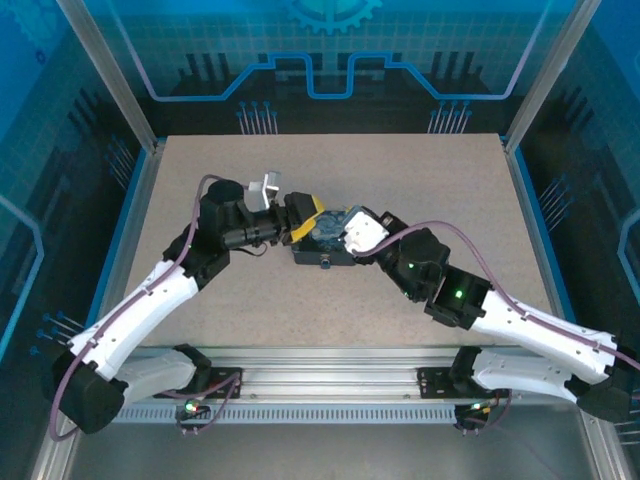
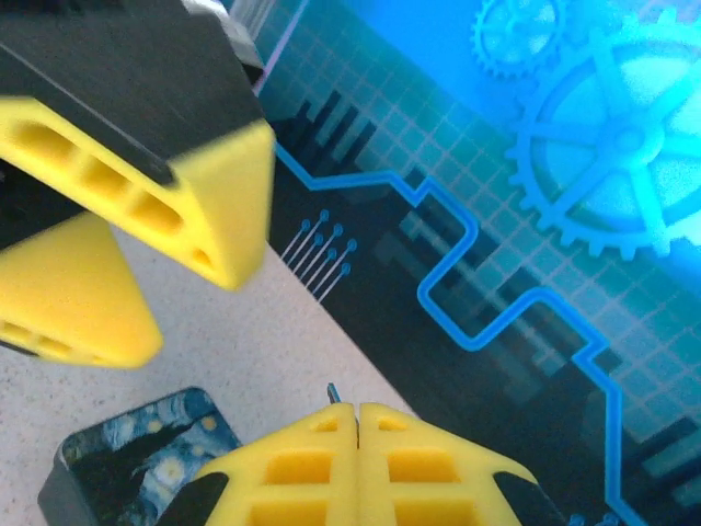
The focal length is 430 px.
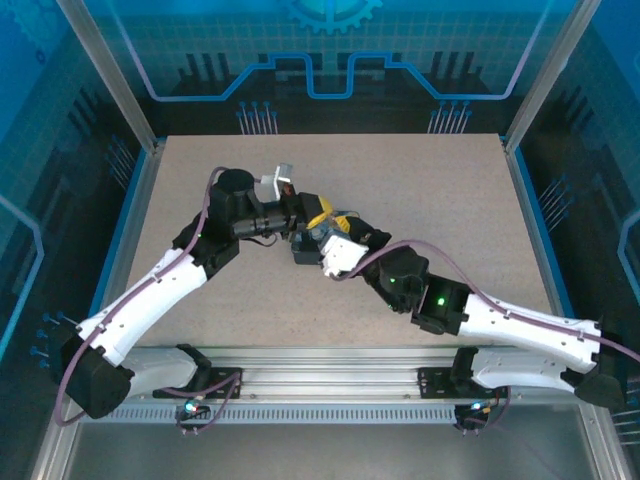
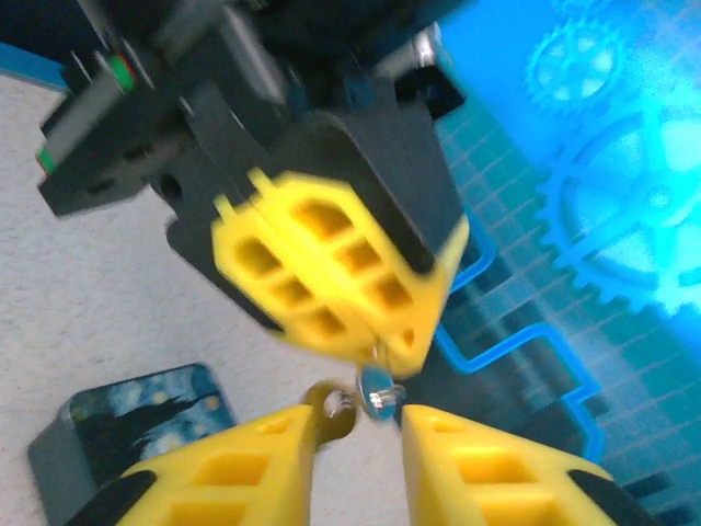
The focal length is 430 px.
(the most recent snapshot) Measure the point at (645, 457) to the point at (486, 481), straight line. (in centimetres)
62.9 cm.
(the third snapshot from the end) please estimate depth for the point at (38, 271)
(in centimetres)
14.0 cm.
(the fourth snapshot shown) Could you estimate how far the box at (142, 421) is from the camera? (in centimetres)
31.8 cm.
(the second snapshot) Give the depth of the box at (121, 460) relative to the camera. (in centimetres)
31.9 cm.
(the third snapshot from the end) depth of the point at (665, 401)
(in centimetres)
53.3 cm.
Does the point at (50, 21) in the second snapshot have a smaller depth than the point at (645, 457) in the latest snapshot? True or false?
True.
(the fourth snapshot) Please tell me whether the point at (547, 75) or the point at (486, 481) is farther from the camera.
The point at (547, 75).
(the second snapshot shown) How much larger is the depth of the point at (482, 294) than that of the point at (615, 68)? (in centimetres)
11.1 cm.
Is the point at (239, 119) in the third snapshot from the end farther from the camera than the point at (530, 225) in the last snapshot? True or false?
False.
